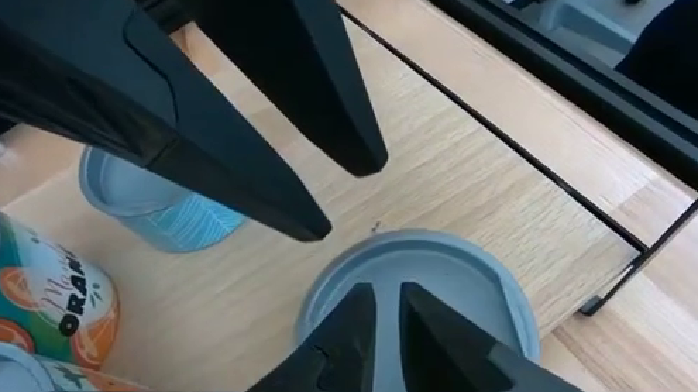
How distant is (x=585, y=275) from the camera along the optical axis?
152mm

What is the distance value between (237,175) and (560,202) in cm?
13.0

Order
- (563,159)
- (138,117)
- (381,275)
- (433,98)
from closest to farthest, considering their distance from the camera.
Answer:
(138,117), (381,275), (433,98), (563,159)

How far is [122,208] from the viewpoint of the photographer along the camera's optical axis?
0.16 metres

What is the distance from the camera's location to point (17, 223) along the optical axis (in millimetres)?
148

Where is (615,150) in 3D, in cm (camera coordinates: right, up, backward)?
(13.0, 2.2, -22.6)

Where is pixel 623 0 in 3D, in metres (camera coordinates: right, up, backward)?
(0.837, 0.593, -1.426)

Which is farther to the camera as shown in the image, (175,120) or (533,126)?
(533,126)

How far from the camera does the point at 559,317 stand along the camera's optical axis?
0.15 m

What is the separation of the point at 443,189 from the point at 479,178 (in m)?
0.01

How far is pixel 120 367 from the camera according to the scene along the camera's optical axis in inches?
6.56

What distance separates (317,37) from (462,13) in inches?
9.29

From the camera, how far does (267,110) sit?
0.22 m

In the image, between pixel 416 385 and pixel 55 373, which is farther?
pixel 55 373

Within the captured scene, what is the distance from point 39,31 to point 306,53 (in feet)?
0.16

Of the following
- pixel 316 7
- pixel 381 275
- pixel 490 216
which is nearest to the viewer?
pixel 316 7

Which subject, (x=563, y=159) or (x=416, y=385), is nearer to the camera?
(x=416, y=385)

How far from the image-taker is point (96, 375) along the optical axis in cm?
13.0

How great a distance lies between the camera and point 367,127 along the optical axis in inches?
4.06

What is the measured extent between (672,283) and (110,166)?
9.19 inches

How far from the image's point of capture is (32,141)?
31.9cm

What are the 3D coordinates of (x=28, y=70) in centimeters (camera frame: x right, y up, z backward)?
(-4.8, 1.9, -6.8)

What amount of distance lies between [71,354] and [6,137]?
0.829 feet
